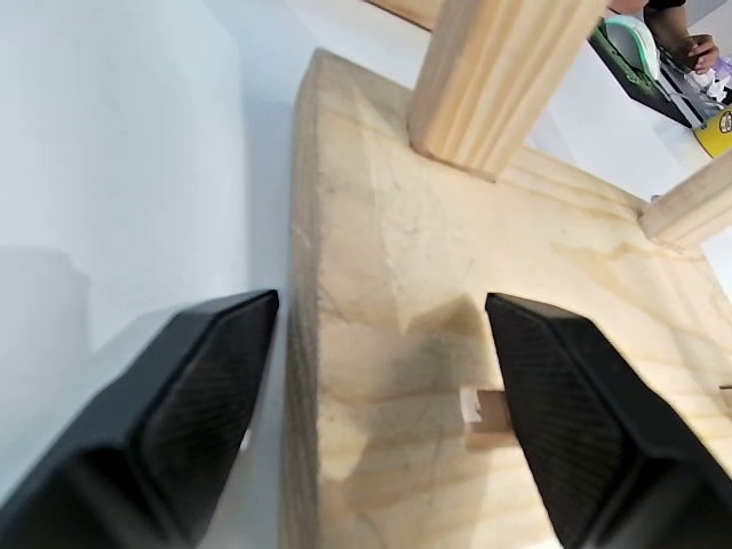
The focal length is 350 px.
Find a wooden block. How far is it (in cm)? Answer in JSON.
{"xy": [499, 54], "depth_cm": 10.5}
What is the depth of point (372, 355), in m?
0.09
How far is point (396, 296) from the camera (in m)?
0.09
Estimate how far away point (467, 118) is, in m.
0.12
